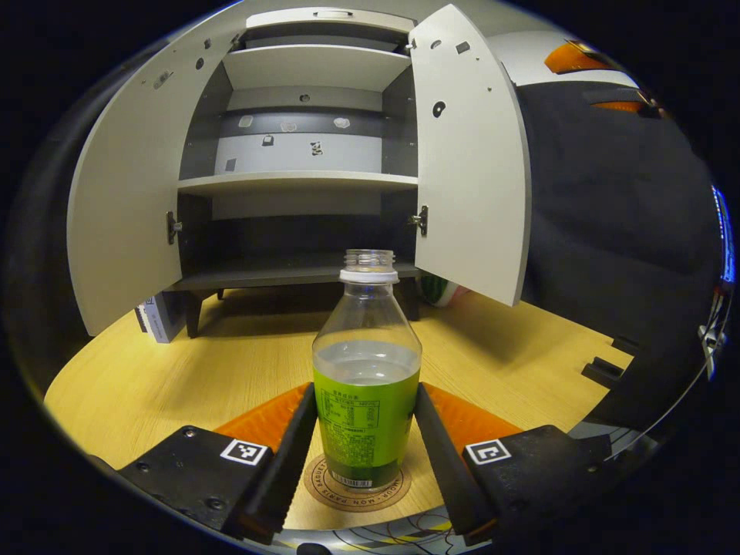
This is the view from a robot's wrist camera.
Is the spot at (x=428, y=125) or the spot at (x=333, y=383) the nearer one? The spot at (x=333, y=383).
Which one's further back, the spot at (x=228, y=310) or the spot at (x=468, y=216)? The spot at (x=228, y=310).
Depth reading at the spot at (x=301, y=121), in centimeters? Round it. Say it as you would aloud. Fifty-six centimetres.
